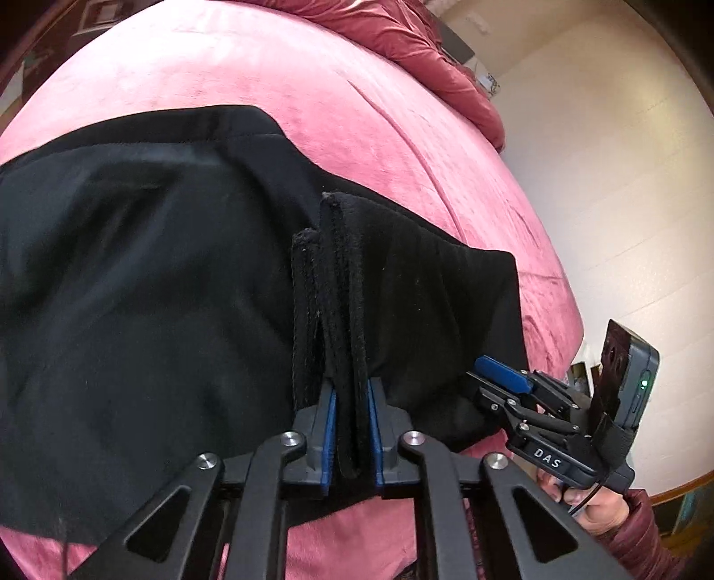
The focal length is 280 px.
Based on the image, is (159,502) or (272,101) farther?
(272,101)

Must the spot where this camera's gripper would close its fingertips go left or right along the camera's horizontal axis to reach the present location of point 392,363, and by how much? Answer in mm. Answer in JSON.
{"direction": "right", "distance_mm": 24}

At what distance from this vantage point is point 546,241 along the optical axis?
2.857ft

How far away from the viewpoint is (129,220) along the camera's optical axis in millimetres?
101

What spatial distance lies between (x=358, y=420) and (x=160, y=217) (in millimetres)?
140

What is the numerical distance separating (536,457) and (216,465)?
169 millimetres

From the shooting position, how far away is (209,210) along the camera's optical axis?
0.130 m

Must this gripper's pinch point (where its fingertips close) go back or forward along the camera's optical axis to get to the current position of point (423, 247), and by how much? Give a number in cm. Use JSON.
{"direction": "forward", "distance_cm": 4.5}

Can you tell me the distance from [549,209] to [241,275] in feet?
6.393

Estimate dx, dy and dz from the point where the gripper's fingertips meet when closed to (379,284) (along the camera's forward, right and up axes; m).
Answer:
(0.013, 0.015, 0.049)

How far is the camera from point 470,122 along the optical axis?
1.004 metres

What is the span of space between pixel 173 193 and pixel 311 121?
0.579ft

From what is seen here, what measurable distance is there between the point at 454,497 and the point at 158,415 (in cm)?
11.7

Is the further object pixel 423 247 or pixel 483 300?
pixel 483 300

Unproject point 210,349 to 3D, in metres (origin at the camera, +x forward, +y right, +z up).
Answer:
(0.118, -0.067, -0.018)

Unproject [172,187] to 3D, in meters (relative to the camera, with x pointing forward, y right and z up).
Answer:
(0.118, -0.100, 0.070)

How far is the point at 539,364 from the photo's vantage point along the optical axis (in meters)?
0.369

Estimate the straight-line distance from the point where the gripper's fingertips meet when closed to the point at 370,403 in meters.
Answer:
0.031

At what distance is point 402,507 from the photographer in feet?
0.513

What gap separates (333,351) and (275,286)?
57mm

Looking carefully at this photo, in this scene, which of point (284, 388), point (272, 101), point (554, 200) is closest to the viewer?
point (284, 388)

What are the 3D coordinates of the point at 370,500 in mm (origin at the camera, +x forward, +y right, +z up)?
(144, 12, -119)

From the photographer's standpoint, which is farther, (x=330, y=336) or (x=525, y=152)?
(x=525, y=152)

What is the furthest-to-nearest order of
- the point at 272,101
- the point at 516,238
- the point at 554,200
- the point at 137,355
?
1. the point at 554,200
2. the point at 516,238
3. the point at 272,101
4. the point at 137,355

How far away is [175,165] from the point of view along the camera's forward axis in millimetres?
118

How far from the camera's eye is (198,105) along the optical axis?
0.154 metres

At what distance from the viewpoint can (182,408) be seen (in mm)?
101
